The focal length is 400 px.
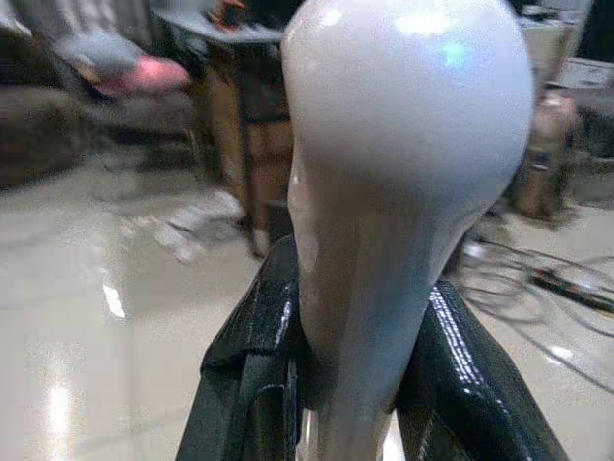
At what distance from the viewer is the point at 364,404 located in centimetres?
6.9

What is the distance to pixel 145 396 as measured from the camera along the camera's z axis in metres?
0.875

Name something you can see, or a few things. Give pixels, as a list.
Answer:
- broom handle (386, 192)

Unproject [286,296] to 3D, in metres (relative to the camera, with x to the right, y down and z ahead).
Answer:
(-0.003, 0.011, 0.064)

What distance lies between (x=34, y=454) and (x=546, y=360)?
3.697 feet

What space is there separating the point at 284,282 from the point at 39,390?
1.063 m

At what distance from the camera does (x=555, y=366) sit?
3.052ft

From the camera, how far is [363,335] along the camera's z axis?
6.1cm

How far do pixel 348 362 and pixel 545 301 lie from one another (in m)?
1.245

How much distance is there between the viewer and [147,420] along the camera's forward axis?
0.836m

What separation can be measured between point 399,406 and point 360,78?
0.059m

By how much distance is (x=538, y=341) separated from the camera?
989 millimetres

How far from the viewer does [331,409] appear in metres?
0.072

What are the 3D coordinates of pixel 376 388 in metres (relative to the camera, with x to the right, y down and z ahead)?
(0.012, 0.026, 0.066)

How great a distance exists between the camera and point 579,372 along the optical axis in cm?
91.6
